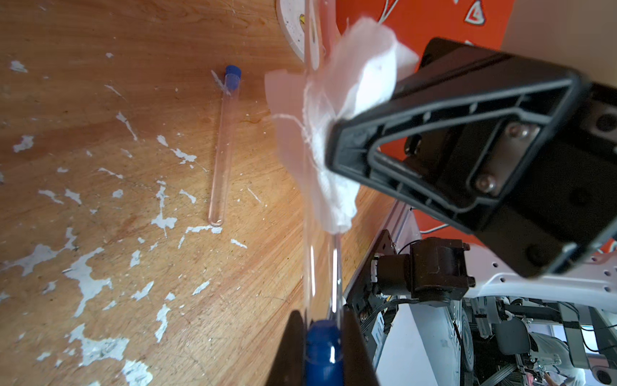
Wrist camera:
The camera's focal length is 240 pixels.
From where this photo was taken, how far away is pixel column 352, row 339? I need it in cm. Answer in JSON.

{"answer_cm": 7.8}

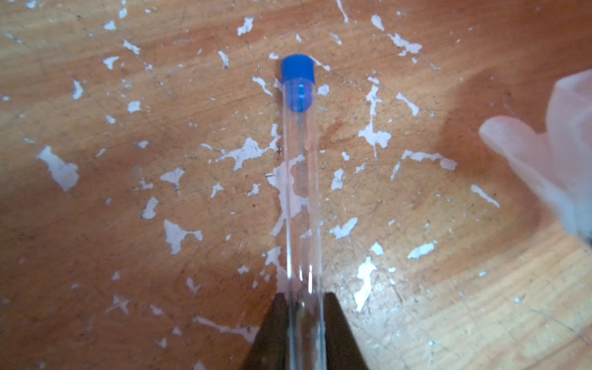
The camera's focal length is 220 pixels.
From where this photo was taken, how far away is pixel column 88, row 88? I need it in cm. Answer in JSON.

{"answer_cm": 9.9}

